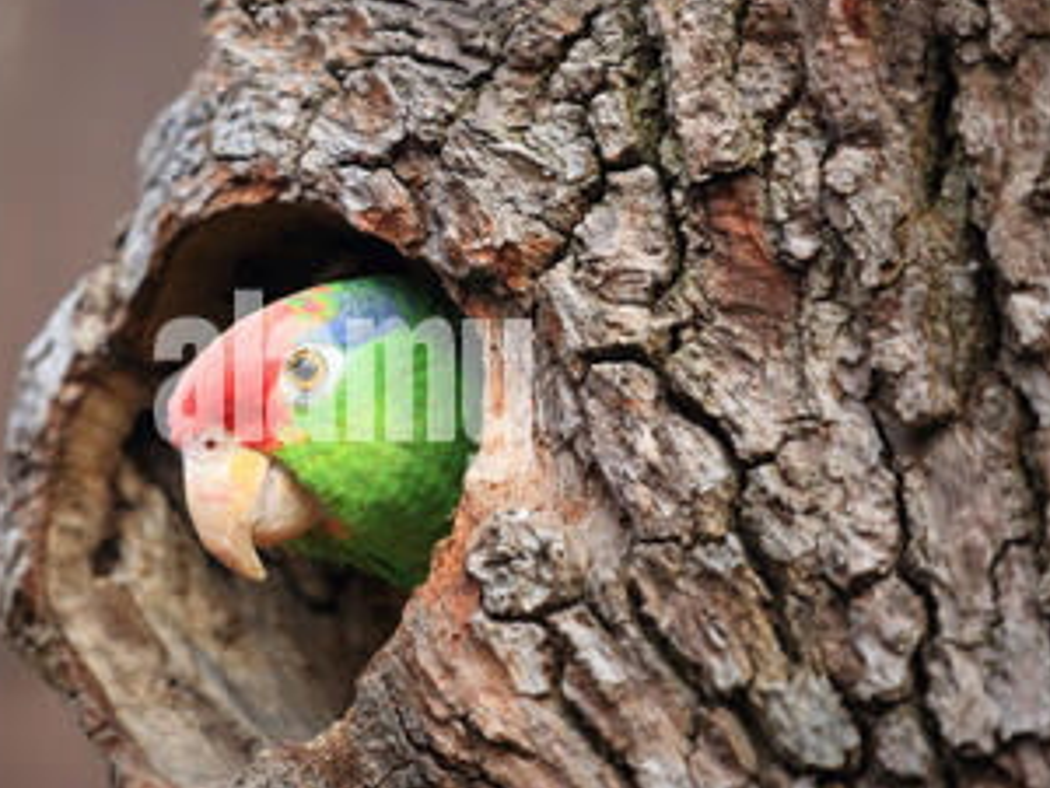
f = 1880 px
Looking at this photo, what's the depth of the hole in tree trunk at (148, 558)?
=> Estimated at 0.335 meters.
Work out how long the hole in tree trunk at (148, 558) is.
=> That's around 0.100 meters.
